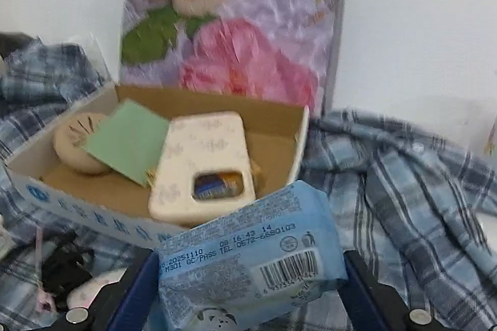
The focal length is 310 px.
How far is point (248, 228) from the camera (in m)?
0.10
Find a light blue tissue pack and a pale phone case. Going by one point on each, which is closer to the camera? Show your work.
Light blue tissue pack: at (241, 269), depth ≈ 9.7 cm
Pale phone case: at (202, 144), depth ≈ 26.0 cm
Comparison: 9.7 < 26.0
Answer: light blue tissue pack
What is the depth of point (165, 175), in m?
0.23
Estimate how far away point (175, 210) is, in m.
0.19
